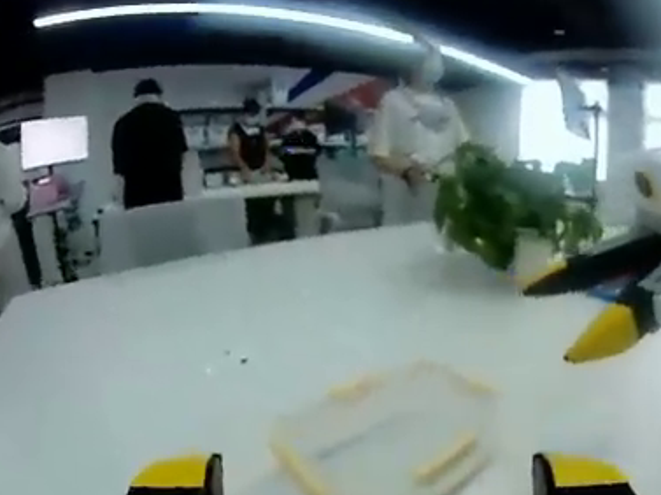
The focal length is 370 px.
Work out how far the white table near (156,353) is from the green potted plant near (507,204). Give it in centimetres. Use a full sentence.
The Euclidean distance from the white table near (156,353) to the green potted plant near (507,204) measures 64.6 centimetres.
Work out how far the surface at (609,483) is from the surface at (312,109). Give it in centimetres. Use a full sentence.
The Euclidean distance from the surface at (609,483) to the surface at (312,109) measures 425.5 centimetres.
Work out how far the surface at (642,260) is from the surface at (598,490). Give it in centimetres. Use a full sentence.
The Euclidean distance from the surface at (642,260) to the surface at (598,490) measures 25.3 centimetres.
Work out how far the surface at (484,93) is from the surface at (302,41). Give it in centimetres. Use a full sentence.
The Euclidean distance from the surface at (484,93) to the surface at (302,41) measures 249.5 centimetres.
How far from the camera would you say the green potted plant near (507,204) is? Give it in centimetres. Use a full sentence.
Looking through the camera, the green potted plant near (507,204) is about 63.4 centimetres away.
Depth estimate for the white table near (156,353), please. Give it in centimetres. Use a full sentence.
The white table near (156,353) is at a depth of 49.0 centimetres.
